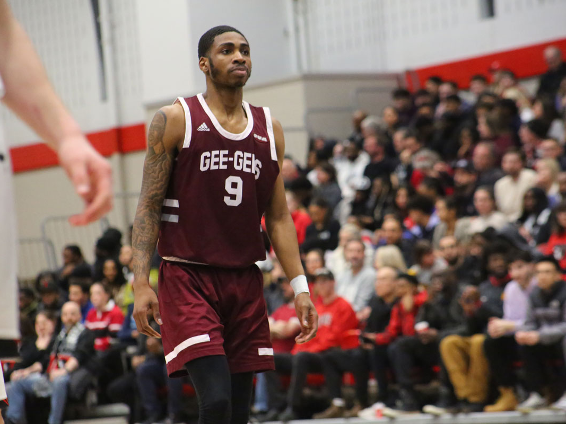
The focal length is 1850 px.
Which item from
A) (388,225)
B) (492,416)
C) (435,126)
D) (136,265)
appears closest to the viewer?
(136,265)

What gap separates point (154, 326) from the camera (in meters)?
19.2

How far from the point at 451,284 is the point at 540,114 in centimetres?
547

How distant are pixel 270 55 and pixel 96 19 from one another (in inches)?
166

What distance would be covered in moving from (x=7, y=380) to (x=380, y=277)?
15.4ft

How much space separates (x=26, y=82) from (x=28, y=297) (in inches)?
772

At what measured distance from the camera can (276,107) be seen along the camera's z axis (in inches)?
1175

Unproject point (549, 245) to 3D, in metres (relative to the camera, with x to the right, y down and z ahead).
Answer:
(2.44, 0.30, 16.88)

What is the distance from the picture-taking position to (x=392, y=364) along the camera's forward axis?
16.6 metres

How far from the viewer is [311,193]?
23567mm

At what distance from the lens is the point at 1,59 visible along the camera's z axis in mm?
4306

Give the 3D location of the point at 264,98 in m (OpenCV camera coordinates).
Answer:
(-0.29, -1.85, 30.13)

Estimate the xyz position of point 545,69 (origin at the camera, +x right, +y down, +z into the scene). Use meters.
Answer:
(3.66, -1.99, 25.85)

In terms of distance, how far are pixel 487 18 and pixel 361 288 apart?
10.4m

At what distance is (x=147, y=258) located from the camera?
8.17 meters

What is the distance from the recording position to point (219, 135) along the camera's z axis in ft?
27.3

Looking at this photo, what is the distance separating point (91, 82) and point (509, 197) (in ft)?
59.7

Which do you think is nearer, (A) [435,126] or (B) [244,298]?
(B) [244,298]

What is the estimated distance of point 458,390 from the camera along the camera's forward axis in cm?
1574

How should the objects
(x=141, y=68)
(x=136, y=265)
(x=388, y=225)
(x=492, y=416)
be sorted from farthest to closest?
(x=141, y=68) → (x=388, y=225) → (x=492, y=416) → (x=136, y=265)

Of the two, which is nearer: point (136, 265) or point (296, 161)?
point (136, 265)

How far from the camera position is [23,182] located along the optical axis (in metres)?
38.1

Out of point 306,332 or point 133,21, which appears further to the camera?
point 133,21
